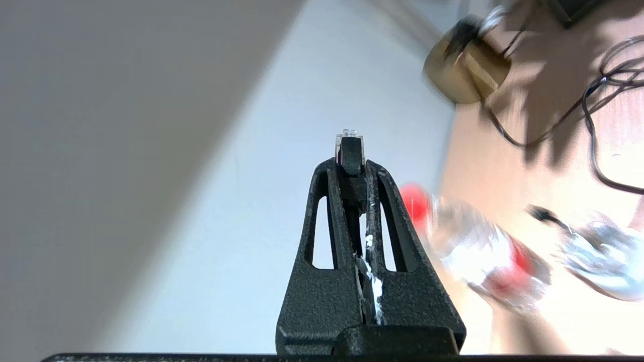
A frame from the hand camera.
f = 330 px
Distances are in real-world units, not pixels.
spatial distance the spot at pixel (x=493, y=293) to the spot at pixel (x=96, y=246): 17.2 in.
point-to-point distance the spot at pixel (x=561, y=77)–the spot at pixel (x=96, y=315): 27.4 in.
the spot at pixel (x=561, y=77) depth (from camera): 19.5 in.
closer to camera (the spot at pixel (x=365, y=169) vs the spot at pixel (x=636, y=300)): The spot at pixel (x=365, y=169).
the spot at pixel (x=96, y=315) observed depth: 13.4 in.
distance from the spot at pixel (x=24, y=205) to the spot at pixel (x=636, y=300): 23.7 in.
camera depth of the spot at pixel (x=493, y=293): 14.1 in.
